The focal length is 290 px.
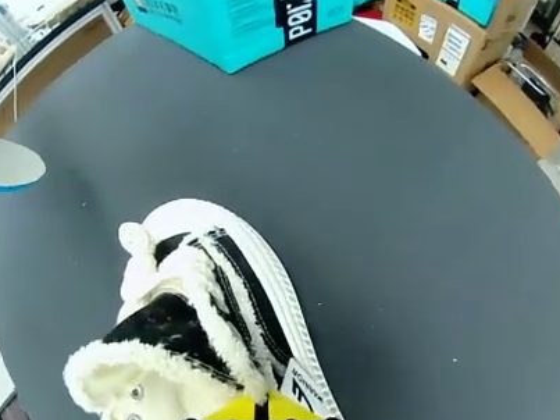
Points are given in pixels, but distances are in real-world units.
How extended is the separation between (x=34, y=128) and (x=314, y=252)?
51.3cm

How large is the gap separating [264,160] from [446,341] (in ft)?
0.752

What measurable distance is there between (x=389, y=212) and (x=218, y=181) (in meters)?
0.158

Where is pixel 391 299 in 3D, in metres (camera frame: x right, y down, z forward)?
(0.091, 0.068, 0.216)

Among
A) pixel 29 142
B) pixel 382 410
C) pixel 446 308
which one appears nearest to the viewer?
pixel 382 410

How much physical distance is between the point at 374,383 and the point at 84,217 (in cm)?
33.1

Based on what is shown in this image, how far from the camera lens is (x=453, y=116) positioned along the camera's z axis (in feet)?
0.972

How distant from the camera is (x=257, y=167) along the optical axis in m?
0.275

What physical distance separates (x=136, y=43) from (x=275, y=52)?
0.265m

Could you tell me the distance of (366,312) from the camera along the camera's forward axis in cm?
21.3

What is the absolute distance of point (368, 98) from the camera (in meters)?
0.307

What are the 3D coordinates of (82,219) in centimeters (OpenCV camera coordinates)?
(-21.7, -0.2, 27.3)

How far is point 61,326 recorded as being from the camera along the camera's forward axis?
0.224 meters

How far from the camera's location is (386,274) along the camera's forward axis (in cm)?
22.5

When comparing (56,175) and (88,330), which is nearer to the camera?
(88,330)

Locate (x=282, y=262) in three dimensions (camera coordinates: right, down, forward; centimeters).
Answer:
(0.2, 4.2, 23.5)

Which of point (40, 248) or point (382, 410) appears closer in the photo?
point (382, 410)

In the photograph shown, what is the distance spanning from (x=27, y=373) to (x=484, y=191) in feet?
1.805

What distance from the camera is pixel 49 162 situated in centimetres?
32.2

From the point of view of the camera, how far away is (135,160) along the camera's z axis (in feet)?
0.968

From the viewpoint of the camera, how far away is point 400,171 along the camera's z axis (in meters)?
0.265

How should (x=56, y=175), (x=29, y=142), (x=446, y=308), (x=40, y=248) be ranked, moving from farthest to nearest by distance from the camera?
1. (x=29, y=142)
2. (x=56, y=175)
3. (x=40, y=248)
4. (x=446, y=308)

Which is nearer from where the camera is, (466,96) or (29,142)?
(466,96)
